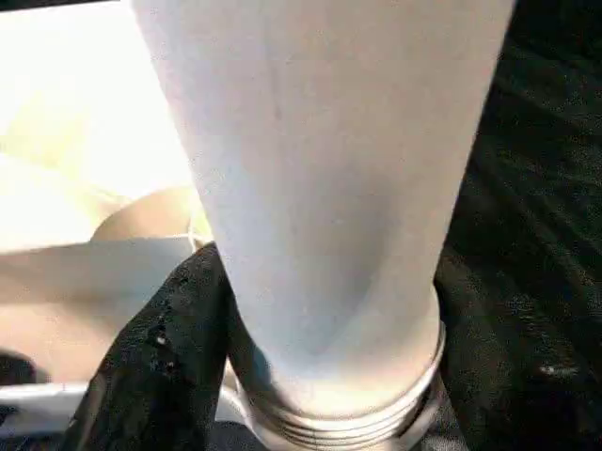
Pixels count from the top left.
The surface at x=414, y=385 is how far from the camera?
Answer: 80 millimeters
